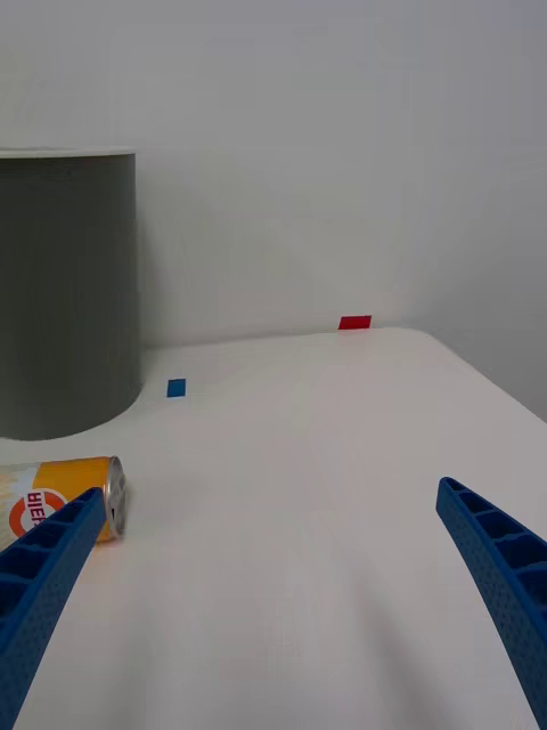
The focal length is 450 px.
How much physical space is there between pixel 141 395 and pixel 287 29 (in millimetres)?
385

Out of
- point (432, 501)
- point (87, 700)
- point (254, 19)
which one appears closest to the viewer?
point (87, 700)

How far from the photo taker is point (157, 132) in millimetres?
440

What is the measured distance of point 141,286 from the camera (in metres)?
0.52

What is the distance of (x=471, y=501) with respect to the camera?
0.13 m

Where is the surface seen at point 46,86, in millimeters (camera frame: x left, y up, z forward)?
(205, 254, 401)

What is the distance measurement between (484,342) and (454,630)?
490 mm

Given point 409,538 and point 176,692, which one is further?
point 409,538

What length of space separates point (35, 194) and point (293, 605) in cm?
30.5

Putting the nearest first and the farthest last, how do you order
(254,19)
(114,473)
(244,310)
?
1. (114,473)
2. (254,19)
3. (244,310)

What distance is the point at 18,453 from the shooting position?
0.38 m

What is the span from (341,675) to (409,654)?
3.8 centimetres

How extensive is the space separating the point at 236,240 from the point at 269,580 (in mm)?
369

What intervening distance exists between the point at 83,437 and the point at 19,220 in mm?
189

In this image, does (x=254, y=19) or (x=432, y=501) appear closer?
(x=432, y=501)

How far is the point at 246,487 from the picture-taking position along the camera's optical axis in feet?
1.11

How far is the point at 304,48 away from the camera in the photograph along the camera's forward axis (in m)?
0.44

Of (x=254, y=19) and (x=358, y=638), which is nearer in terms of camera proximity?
(x=358, y=638)

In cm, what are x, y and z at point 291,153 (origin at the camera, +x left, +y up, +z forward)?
(-2.1, 22.9, 48.0)

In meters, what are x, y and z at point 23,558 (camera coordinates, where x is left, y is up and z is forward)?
(0.062, -0.048, 0.111)

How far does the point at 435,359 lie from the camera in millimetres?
530

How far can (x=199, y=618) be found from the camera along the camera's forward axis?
0.25m

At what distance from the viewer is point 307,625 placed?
0.24 metres
